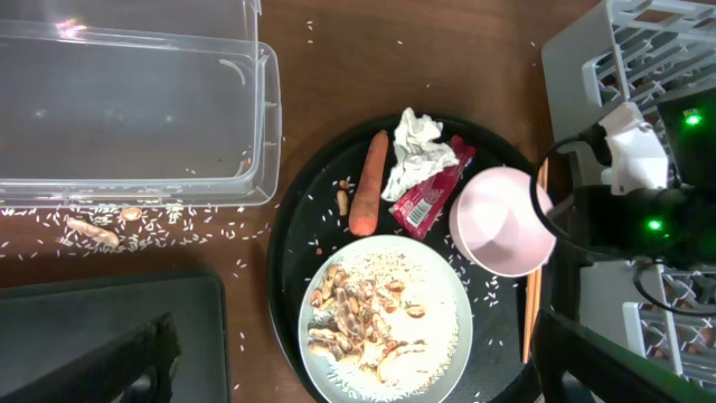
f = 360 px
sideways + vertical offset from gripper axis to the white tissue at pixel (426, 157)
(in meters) 0.077 m to the right, 0.064 m down.
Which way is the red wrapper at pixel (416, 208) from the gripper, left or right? Right.
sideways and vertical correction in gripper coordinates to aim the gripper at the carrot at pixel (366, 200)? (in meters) 0.008 m to the right, 0.097 m down.
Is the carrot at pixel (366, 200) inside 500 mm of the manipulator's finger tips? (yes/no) Yes.
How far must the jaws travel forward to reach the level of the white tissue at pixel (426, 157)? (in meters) Approx. 0.322 m.
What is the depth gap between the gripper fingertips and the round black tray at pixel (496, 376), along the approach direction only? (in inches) Approx. 8.3 in.
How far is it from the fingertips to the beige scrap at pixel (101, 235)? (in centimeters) Approx. 35.9 cm.
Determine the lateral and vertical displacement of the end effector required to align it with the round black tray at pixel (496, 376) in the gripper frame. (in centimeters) 15.6 cm to the right, 28.6 cm down.
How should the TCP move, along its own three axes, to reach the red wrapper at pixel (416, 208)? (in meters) 0.066 m to the right, 0.119 m down, 0.301 m forward.
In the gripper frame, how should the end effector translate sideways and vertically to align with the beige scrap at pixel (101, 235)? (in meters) 0.251 m to the left, 0.112 m down.
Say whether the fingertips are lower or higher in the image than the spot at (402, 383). Higher.
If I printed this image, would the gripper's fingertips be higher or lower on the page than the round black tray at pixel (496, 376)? Higher.
